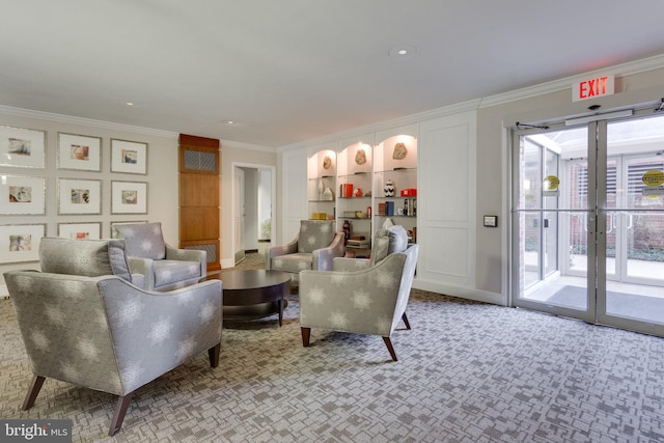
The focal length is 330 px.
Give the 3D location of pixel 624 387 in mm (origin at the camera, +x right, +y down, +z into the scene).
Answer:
(2000, 1137, 2236)

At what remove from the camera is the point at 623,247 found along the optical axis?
3418 mm

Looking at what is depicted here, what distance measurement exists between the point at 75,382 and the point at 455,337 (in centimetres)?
292

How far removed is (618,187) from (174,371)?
14.8ft

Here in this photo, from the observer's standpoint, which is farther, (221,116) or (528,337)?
(221,116)

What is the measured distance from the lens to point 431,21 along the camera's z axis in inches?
99.0

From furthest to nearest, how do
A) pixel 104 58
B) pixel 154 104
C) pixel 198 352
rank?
pixel 154 104 > pixel 104 58 > pixel 198 352

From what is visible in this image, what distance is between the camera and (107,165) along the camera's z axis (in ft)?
17.9

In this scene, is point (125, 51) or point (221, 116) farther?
point (221, 116)

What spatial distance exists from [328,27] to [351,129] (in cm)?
330

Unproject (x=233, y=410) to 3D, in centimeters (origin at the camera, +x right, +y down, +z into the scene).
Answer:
(-60, 115, 198)

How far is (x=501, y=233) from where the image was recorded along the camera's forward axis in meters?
4.16

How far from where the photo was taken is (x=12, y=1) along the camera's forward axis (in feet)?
7.49

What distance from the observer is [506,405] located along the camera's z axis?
204 cm

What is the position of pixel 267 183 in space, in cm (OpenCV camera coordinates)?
(-204, -121, 1030)

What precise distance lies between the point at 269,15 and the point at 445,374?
298cm

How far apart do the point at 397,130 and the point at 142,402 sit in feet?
15.5

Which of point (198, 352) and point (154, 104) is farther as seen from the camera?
point (154, 104)

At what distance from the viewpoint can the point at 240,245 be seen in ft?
26.8

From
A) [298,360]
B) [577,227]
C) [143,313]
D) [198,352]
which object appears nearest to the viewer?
[143,313]

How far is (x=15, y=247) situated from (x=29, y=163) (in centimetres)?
123

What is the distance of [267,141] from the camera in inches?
272

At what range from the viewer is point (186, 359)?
212 centimetres
